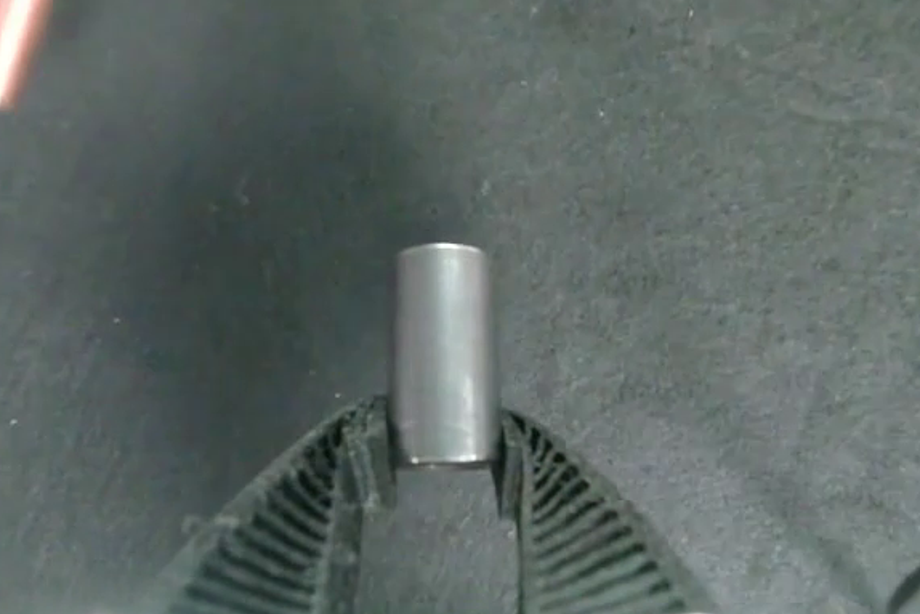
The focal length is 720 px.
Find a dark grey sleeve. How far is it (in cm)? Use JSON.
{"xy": [438, 347], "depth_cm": 12.5}
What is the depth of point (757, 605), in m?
0.171
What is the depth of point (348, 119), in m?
0.187
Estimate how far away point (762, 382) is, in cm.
17.3
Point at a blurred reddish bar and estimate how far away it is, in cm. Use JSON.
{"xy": [15, 23], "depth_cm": 19.8}
